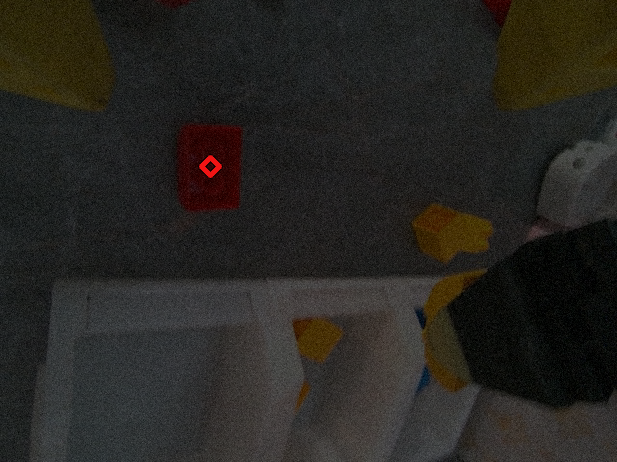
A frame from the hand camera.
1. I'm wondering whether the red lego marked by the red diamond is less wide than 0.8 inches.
No.
